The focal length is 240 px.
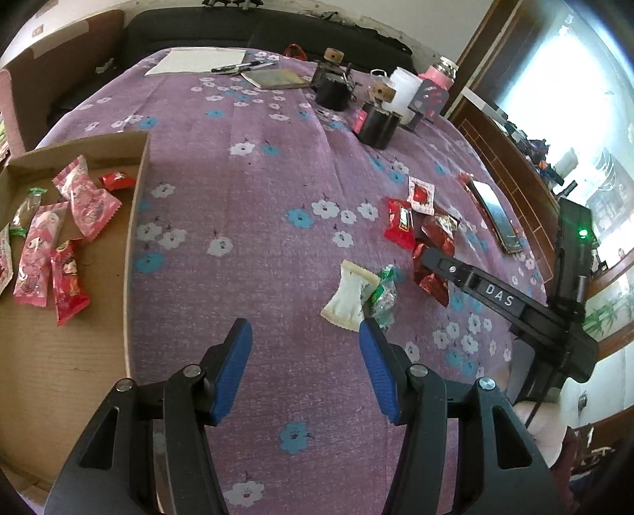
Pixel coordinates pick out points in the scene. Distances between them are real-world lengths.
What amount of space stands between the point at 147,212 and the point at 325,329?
16.9 centimetres

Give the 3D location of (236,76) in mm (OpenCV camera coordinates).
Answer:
(-126, -334, 340)

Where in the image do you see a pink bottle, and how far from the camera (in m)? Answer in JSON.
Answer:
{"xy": [436, 75], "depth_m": 0.371}

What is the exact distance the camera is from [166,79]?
283 millimetres

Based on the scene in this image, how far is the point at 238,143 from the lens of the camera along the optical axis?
9.25 inches

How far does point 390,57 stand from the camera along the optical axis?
101.9cm

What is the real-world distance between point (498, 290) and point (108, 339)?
0.243 meters

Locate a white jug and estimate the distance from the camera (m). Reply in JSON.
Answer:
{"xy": [403, 92], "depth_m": 0.343}

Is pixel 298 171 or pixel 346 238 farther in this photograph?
pixel 298 171

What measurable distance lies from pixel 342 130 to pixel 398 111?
0.174 m

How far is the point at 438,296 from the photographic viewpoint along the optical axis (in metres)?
0.198

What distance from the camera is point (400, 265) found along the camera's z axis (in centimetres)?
21.9

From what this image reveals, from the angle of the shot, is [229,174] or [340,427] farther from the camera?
[229,174]

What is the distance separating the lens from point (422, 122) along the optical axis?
0.441 m

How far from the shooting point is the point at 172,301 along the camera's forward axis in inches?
5.68

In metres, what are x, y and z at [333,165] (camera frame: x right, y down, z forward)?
(0.031, -0.105, 0.257)

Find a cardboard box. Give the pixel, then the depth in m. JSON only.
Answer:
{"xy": [130, 221], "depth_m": 0.124}

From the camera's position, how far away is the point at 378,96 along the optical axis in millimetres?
263

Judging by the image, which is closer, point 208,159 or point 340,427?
point 340,427

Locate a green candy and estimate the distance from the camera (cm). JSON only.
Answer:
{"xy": [384, 293], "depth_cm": 18.0}

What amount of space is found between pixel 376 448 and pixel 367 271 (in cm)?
13.9

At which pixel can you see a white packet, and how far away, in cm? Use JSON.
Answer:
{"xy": [349, 295], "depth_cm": 16.8}
